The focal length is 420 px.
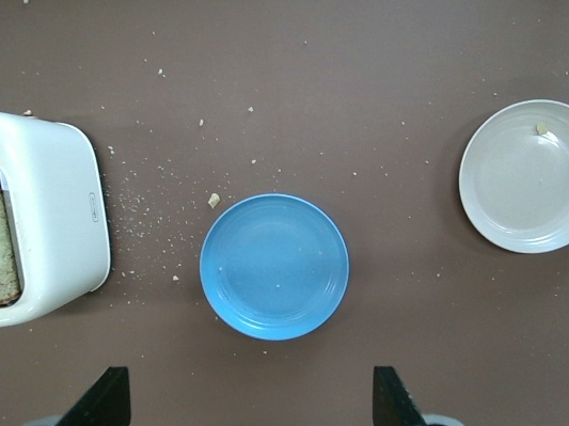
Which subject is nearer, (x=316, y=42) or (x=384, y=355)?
(x=316, y=42)

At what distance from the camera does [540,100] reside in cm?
52.1

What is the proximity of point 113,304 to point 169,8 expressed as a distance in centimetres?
41.0

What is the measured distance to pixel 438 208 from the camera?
559mm

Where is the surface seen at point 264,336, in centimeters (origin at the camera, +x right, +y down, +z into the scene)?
(-2.7, 16.7, 55.4)

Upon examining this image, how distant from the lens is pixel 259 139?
555 millimetres

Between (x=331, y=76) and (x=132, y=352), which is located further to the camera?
(x=132, y=352)

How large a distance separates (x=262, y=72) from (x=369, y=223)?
0.248 metres

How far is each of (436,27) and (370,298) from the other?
36.9 cm

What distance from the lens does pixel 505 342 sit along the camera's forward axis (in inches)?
22.64

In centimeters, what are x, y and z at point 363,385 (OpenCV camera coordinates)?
(11.2, 24.6, 58.3)

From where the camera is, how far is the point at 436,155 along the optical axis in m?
0.552

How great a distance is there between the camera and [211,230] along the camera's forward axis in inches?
21.26

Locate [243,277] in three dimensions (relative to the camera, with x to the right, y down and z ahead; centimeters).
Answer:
(-5.6, 8.8, 56.7)

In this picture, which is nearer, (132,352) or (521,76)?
(521,76)

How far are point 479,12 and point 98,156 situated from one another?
537 mm

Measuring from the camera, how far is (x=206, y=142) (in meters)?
0.556

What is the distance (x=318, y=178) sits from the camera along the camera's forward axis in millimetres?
558

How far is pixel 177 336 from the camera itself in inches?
22.83

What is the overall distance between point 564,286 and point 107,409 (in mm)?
623

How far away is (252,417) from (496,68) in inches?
23.01
